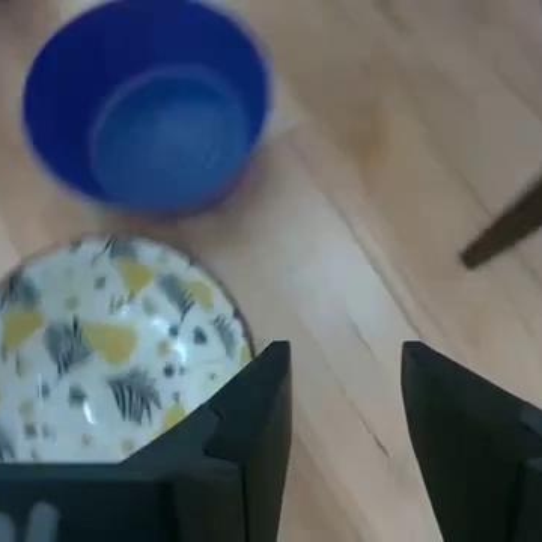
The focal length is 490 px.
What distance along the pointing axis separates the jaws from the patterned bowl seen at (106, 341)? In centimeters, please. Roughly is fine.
11
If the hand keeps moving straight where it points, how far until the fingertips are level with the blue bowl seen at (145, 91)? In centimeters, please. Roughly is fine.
20
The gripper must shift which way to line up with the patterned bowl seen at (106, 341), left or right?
left
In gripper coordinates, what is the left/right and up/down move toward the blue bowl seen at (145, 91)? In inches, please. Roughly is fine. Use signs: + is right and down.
-4, -2
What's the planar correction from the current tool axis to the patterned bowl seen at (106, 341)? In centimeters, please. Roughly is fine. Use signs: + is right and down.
-10, 6
